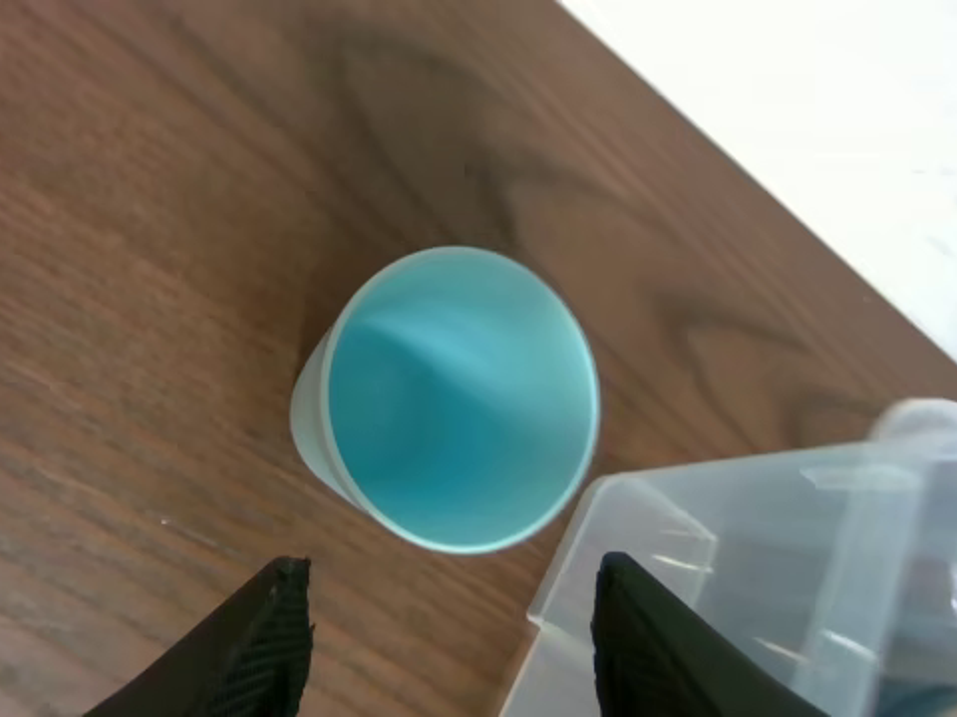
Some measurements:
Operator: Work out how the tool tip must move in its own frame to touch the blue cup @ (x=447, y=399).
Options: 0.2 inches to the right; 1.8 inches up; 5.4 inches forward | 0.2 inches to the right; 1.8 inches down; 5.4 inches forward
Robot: 0.2 inches to the right; 1.8 inches down; 5.4 inches forward
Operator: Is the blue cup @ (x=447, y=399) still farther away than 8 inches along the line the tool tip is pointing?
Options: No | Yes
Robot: No
